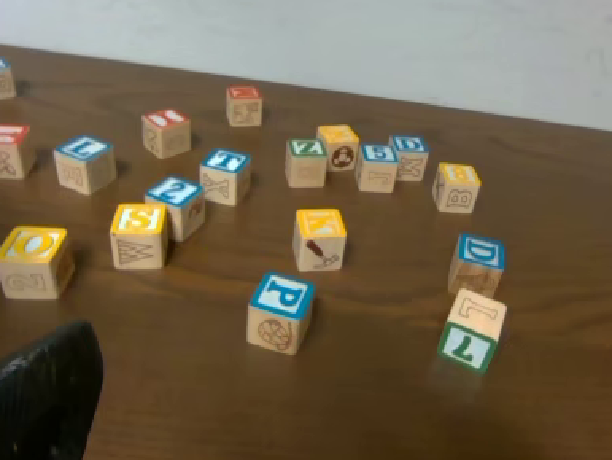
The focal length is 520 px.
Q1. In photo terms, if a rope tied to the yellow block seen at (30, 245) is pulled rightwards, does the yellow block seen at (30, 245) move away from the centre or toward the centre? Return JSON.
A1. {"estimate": "toward the centre"}

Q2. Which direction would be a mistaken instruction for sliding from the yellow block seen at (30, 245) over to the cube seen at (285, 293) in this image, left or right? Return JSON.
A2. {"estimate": "left"}

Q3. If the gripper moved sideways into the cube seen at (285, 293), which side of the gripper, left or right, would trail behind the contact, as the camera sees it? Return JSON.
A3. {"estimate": "right"}

